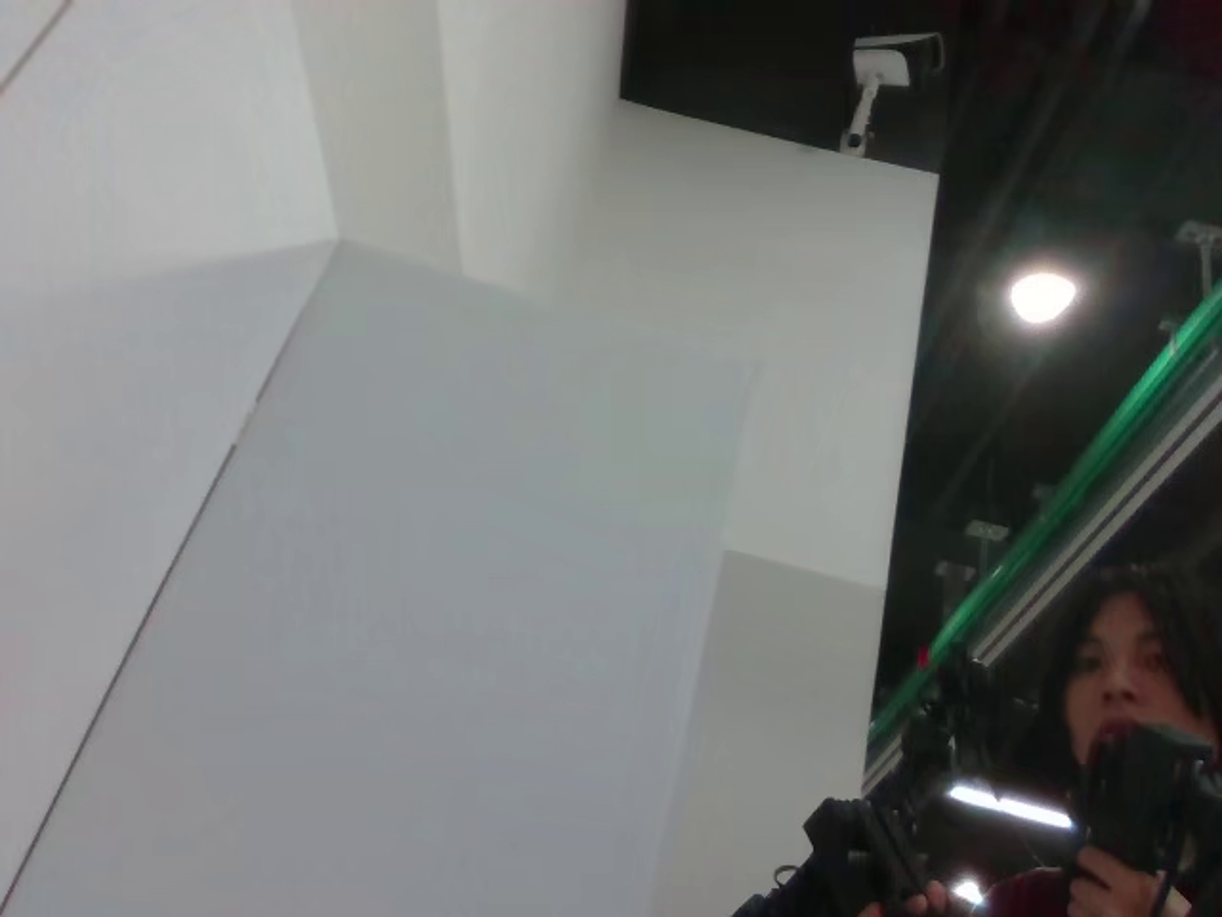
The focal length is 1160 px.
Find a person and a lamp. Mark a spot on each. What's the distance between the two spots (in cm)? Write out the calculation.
Person: at (1127, 671), depth ≈ 109.3 cm
Lamp: at (1039, 297), depth ≈ 377.6 cm
Gap across the image ≈ 118.2 cm
Depth gap = 377.6 - 109.3 = 268.3 cm
Total distance = √(gap across the image² + depth gap²) = √(118.2² + 268.3²) = 293.2 cm
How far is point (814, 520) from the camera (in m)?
2.225
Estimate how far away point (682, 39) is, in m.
2.733
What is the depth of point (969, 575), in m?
5.255
